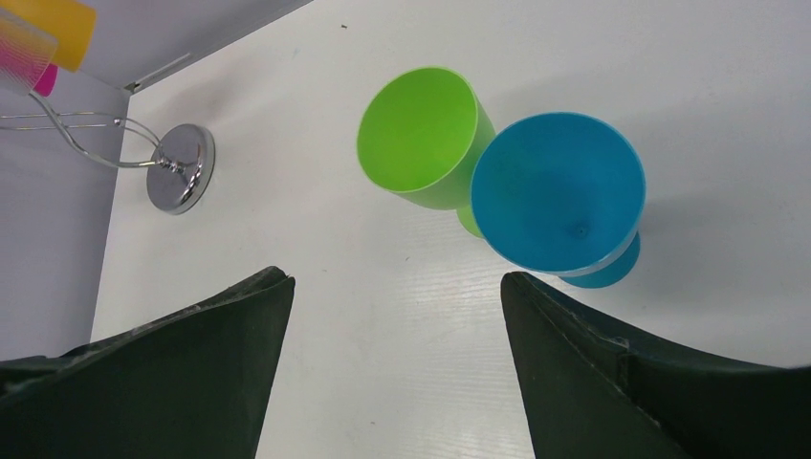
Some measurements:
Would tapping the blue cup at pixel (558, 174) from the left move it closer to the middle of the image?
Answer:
no
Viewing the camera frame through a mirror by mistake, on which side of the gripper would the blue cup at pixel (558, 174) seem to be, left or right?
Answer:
left
